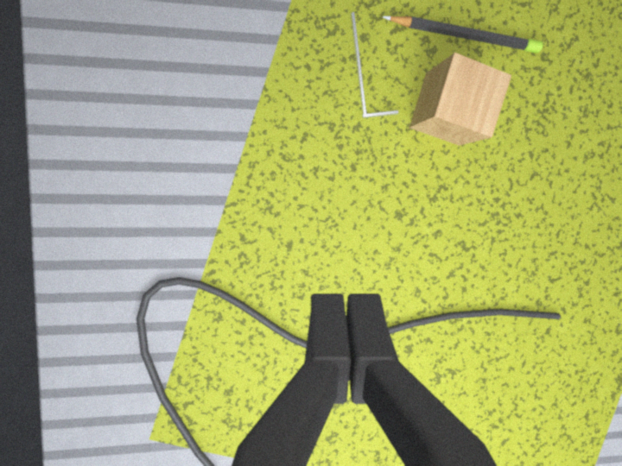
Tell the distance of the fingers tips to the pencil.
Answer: about 0.261 meters
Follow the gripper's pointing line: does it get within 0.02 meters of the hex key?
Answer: no
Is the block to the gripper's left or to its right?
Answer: right
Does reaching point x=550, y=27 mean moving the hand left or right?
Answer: right
